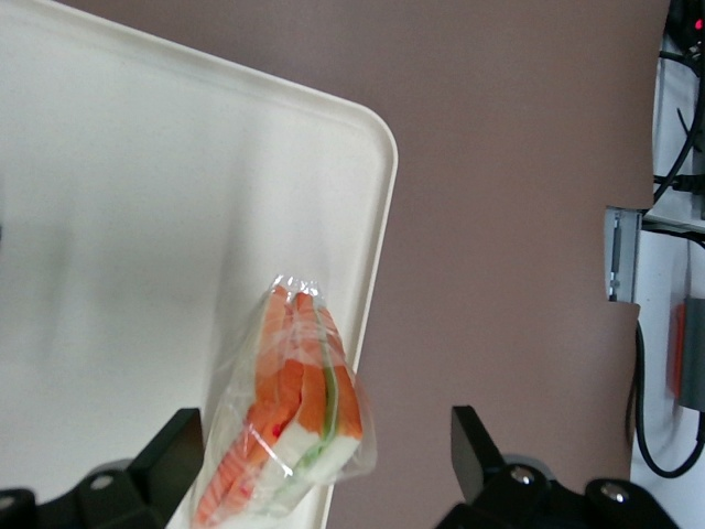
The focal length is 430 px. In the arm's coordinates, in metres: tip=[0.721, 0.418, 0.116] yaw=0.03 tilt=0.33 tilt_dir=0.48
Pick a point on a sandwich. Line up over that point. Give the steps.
Sandwich: pixel (297, 413)
Spot straight below the gripper: (318, 393)
Offset right in the picture ≈ -0.008 m
Offset up in the picture ≈ -0.007 m
Picture right, in the arm's axes = (cos(yaw), sin(yaw)) = (cos(0.03), sin(0.03)) = (1.000, 0.030)
Picture up, in the arm's axes = (-sin(yaw), cos(yaw)) = (-0.030, 1.000)
Move = offset right * picture right + offset up * picture up = -0.008 * (1.000, 0.030) + (-0.007) * (-0.030, 1.000) = (-0.008, -0.007) m
New position = tip + move = (0.721, 0.418) + (-0.008, -0.007) = (0.713, 0.411) m
Distance to move = sqrt((-0.008)^2 + (-0.007)^2) = 0.011 m
Lined up before the move (within 0.02 m)? 0.011 < 0.02, so yes
